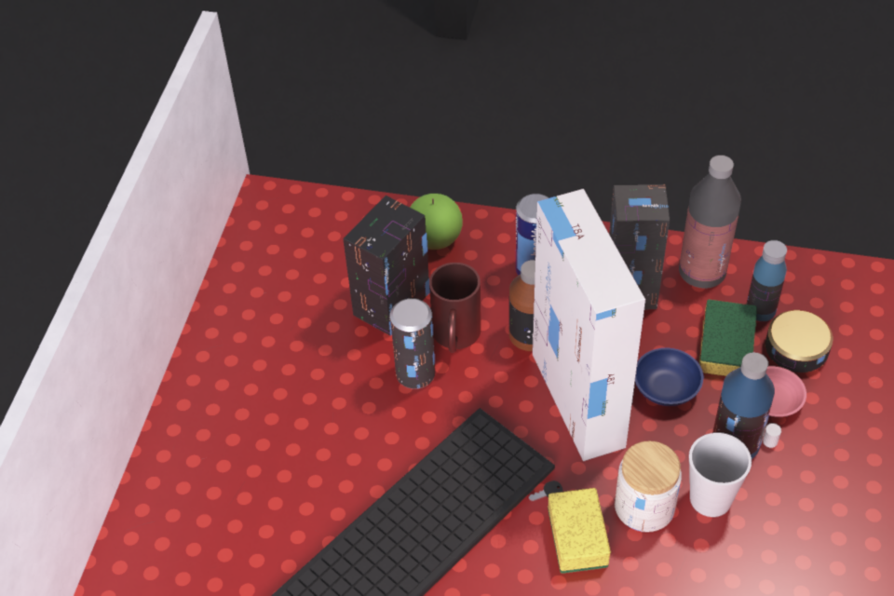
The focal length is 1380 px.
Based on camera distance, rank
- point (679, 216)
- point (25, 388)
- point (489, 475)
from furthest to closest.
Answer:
point (679, 216) > point (489, 475) > point (25, 388)

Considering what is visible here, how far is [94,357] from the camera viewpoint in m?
1.623

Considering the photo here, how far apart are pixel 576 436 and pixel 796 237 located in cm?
129.4

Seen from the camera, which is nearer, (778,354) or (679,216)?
(778,354)

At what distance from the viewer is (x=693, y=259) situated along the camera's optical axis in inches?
74.56

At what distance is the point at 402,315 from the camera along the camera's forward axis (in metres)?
1.745

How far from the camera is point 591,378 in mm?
1617

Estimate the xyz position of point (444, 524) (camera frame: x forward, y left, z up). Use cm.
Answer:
(168.8, 0.3, -27.8)

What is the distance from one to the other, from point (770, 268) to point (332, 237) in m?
0.627

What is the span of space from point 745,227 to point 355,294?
1280 millimetres

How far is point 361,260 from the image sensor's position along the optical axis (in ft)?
5.904

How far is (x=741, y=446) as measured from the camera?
1658mm

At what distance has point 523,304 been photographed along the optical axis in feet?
5.896

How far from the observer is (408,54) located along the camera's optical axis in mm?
3273

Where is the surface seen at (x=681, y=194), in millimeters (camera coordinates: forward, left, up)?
(2964, -505, 224)

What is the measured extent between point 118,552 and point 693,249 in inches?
33.59

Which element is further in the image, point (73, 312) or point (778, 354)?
point (778, 354)

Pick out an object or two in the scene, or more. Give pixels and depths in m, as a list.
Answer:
- box (642,235): 1.787 m
